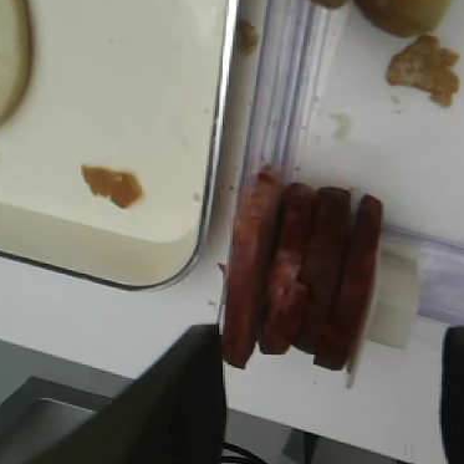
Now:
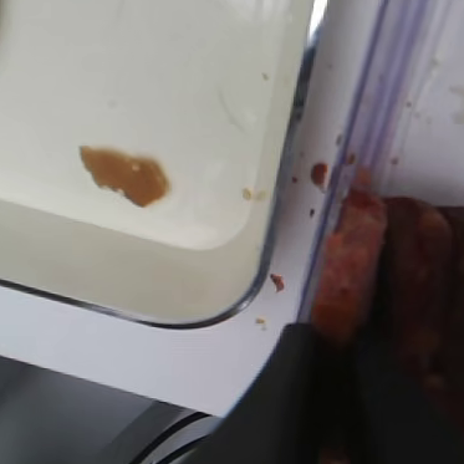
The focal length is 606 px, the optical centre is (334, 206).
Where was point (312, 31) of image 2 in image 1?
[224, 72]
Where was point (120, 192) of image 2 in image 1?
[108, 197]
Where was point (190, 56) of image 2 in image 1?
[156, 99]
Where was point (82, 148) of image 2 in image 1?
[83, 166]
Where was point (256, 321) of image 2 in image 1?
[209, 303]
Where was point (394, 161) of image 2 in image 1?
[298, 168]
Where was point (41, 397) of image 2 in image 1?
[44, 438]
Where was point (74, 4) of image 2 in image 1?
[82, 67]
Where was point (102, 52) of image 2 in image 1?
[99, 99]
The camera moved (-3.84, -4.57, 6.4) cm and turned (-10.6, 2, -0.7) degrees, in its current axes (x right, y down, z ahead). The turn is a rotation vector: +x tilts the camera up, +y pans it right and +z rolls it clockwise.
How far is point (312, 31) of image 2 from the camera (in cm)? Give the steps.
Match in image 1: (224, 72)
Lens distortion: small
Corrected for the turn = (224, 72) rotated by (10.6, -2, 0.7) degrees = (197, -55)
Parallax in x = 197 - 312 = -115 px
Pixels from centre = 197 - 334 = -137 px
Depth = (focal length * move right - pixels from centre * move ahead) / parallax = (606 * (-3.84) - (-137) * 6.4) / (-115) = (-2327.04 - (-876.8)) / (-115) = -1450.24 / (-115) = 12.6 cm
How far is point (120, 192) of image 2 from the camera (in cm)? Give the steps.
Match in image 1: (108, 197)
Lens distortion: small
Corrected for the turn = (108, 197) rotated by (10.6, -2, 0.7) degrees = (79, 79)
Parallax in y = 79 - 192 = -113 px
Pixels from centre = 79 - 206 = -127 px
Depth = (focal length * move down - pixels from centre * move ahead) / parallax = (606 * (-4.57) - (-127) * 6.4) / (-113) = (-2769.42 - (-812.8)) / (-113) = -1956.62 / (-113) = 17.3 cm
